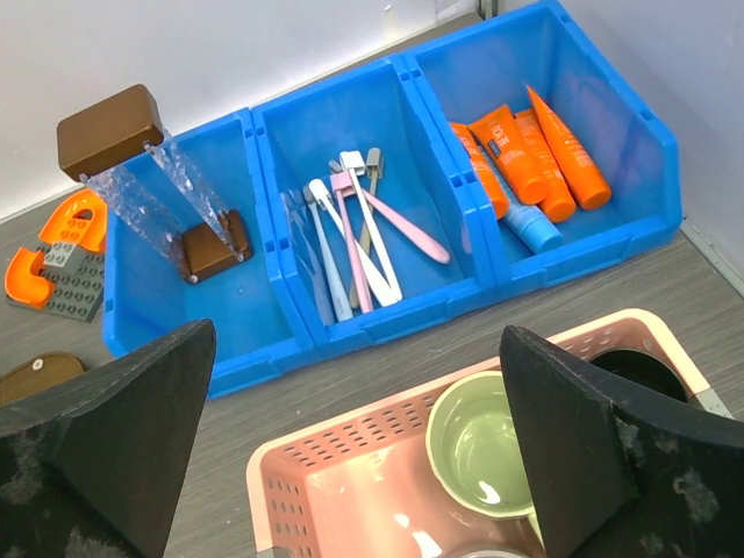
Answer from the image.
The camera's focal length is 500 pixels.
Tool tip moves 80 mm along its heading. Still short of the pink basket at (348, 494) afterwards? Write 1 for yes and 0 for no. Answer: 0
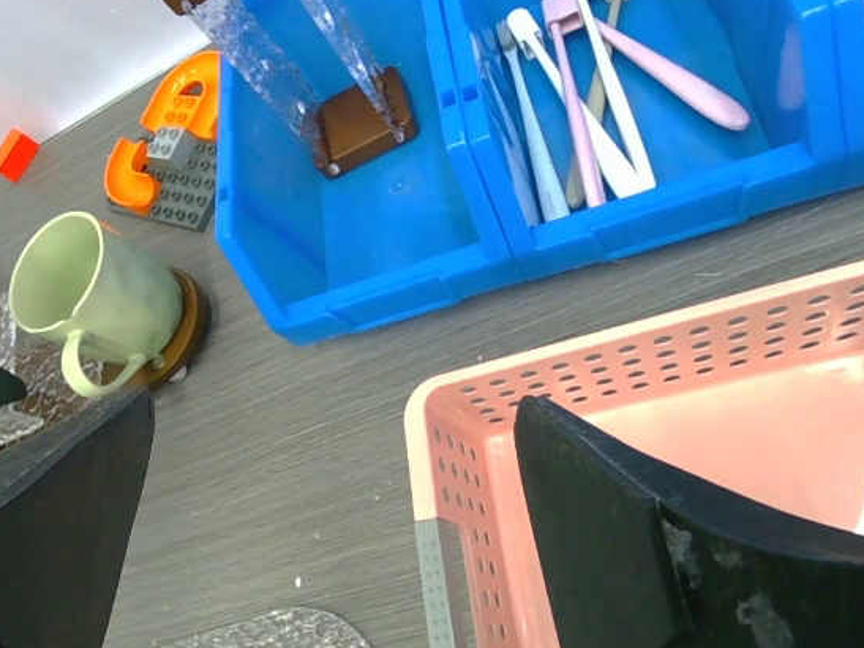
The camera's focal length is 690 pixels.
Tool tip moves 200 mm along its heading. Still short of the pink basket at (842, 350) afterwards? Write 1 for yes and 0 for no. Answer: 0
